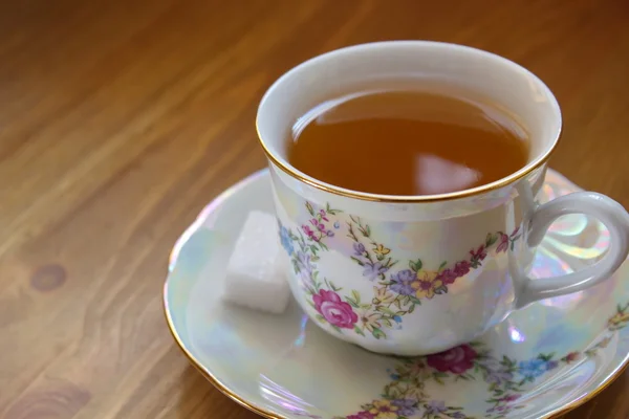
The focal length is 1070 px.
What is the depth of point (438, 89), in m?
0.29
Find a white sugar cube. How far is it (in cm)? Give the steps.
Location: (257, 267)
Opposite edges: (256, 211), (258, 309)
Apparent size = √((258 - 256)² + (309 - 211)²) = 98 px
Physical size ≈ 2.6 cm
Depth = focal length × physical size / apparent size = 1070 × 2.6 / 98 = 28.4 cm
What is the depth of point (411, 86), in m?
0.30
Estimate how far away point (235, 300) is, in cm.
28.6
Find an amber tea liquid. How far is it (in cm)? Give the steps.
Location: (408, 142)
Opposite edges: (290, 142), (527, 142)
Apparent size = 527 - 290 = 237 px
Physical size ≈ 6.1 cm
Depth = focal length × physical size / apparent size = 1070 × 6.1 / 237 = 27.5 cm
